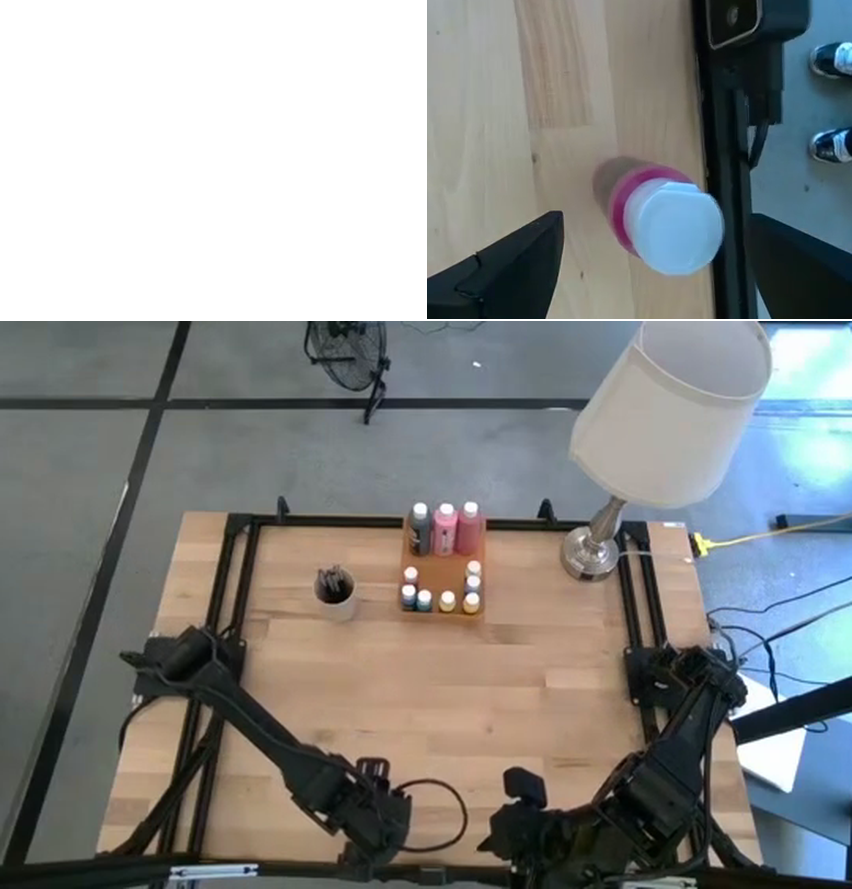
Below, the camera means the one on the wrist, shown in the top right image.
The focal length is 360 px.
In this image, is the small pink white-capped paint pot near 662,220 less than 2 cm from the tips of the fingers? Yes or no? Yes
